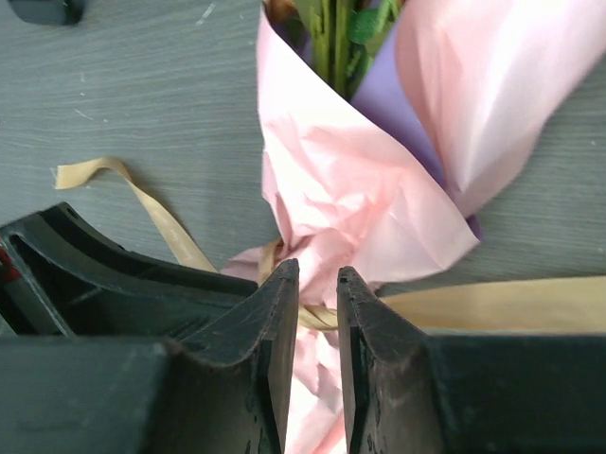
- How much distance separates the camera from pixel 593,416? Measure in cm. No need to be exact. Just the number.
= 3
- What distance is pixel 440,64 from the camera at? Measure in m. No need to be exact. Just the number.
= 0.16
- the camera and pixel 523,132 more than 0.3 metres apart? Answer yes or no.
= no
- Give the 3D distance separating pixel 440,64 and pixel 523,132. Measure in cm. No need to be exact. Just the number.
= 4
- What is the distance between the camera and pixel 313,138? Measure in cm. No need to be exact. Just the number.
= 20
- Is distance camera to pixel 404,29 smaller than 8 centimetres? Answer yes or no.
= no
